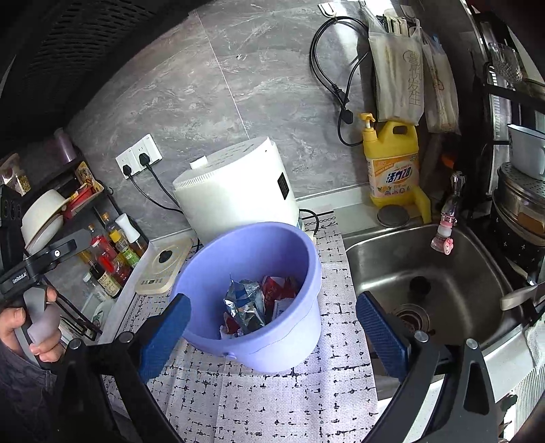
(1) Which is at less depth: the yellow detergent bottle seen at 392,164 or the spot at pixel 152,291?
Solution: yellow detergent bottle seen at 392,164
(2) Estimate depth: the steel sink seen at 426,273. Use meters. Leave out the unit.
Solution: 0.428
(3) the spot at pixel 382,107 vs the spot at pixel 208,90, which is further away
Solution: spot at pixel 208,90
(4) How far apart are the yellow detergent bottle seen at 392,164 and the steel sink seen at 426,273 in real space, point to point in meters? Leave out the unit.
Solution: 0.290
